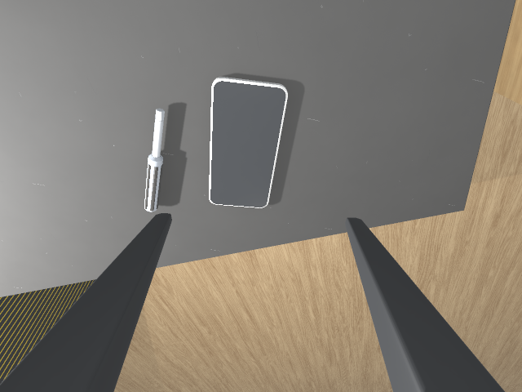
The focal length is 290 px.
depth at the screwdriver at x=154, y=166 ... 31.8 cm
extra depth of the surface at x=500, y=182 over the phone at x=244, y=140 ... 121.8 cm
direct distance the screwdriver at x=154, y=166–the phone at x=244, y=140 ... 10.2 cm
